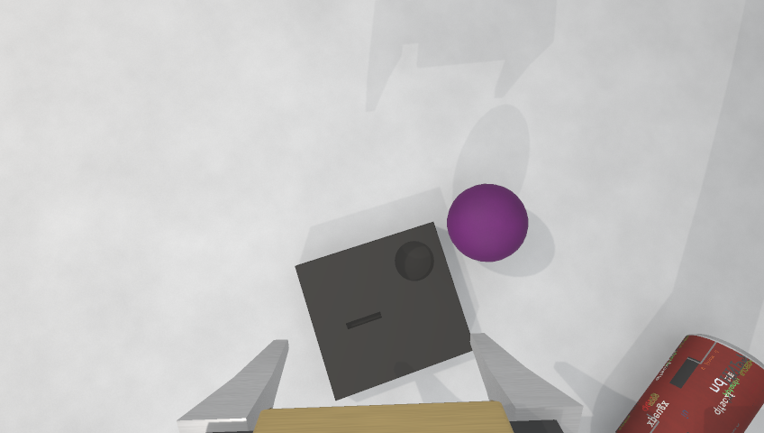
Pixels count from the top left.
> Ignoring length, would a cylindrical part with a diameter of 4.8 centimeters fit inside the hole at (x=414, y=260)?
no
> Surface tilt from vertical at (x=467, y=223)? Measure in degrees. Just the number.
42
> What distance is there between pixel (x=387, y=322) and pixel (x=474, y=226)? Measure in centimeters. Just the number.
9.2
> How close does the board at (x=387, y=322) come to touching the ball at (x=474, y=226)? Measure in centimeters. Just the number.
0.8
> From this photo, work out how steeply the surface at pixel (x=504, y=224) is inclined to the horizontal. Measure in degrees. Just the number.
7
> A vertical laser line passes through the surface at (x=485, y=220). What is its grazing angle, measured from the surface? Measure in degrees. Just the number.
67
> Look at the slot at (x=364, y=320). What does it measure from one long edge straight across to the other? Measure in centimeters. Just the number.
0.5
